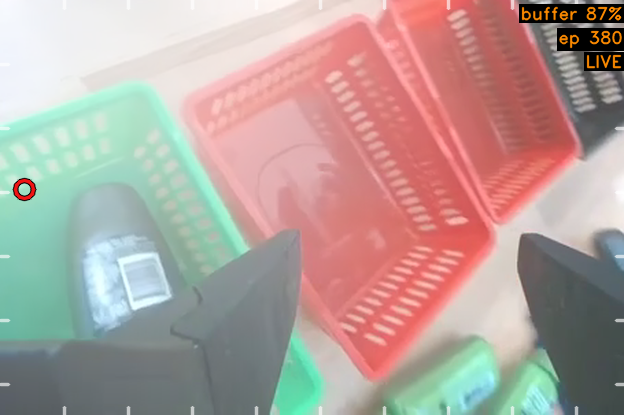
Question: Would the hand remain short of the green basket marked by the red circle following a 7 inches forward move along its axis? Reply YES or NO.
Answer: NO.

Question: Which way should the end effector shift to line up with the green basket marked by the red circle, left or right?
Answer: left

